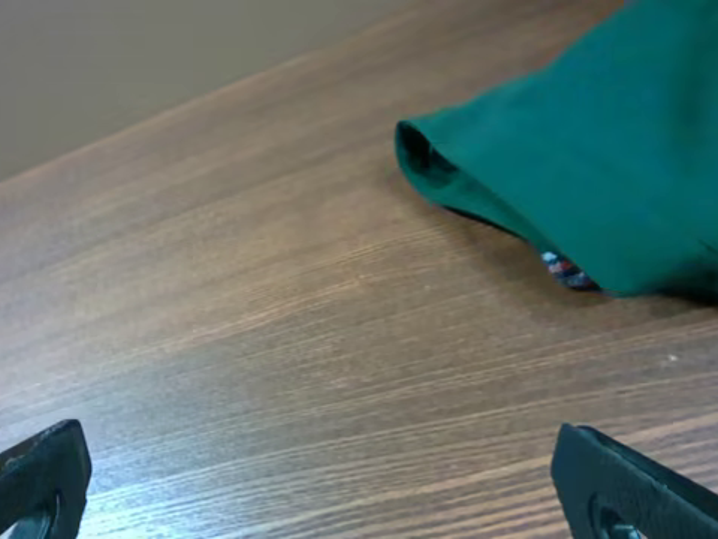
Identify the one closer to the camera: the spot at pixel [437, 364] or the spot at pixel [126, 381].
spot at pixel [437, 364]
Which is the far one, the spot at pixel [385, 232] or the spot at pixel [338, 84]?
spot at pixel [338, 84]
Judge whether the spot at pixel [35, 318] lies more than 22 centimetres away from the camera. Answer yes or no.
yes
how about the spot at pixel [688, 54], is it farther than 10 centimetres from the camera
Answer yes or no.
yes
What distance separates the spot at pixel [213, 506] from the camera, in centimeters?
23.4
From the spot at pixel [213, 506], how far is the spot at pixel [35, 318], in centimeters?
25.6
